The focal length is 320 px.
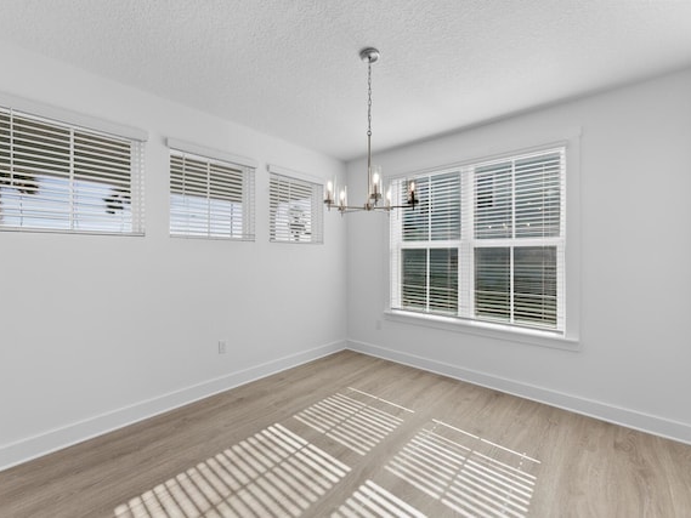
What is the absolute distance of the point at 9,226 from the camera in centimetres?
201

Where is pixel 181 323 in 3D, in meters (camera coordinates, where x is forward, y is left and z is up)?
(2.87, 1.49, -0.59)

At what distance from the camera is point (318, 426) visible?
101 inches

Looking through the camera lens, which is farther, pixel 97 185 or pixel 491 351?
pixel 491 351

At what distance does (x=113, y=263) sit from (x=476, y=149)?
3540 mm

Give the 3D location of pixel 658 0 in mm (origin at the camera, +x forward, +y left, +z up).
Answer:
(1774, -1668, 1379)

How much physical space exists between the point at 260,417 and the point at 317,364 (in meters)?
1.35

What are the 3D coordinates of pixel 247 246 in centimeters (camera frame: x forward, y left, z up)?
(339, 105, 13)

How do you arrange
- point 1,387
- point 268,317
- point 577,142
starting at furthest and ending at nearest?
1. point 268,317
2. point 577,142
3. point 1,387

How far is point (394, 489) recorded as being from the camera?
1.88m

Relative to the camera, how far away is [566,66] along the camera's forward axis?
2342 mm

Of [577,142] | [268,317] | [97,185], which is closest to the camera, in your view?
[97,185]

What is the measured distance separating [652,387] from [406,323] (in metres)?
2.18

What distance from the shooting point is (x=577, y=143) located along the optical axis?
2.83m

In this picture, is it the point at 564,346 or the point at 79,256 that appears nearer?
the point at 79,256

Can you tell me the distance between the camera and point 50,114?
2.15m

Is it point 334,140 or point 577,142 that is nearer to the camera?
point 577,142

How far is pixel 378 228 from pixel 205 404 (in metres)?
2.80

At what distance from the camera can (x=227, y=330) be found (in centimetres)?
323

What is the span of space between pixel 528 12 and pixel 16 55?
318cm

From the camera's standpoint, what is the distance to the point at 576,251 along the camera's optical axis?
2842 millimetres

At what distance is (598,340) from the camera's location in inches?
108

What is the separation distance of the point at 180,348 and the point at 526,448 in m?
2.87
